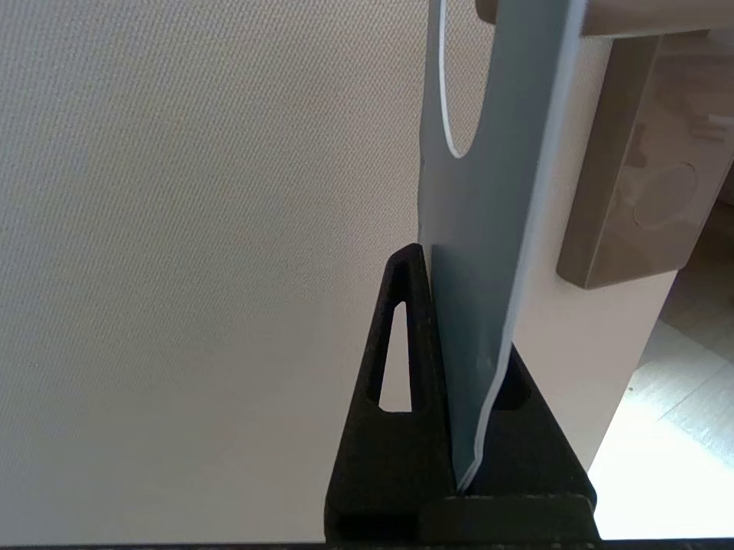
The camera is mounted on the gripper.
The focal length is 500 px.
Question: At what distance from the camera does the surface at [119, 413] appear in cm? Say it as you would aloud.
Answer: Twenty-one centimetres.

Question: Is the surface at [696, 455] located more distant from the camera compared to the surface at [217, 357]?
Answer: Yep.

Question: Camera distance of the surface at [61, 79] in cm? Say it as you would aloud.
Answer: Fourteen centimetres.

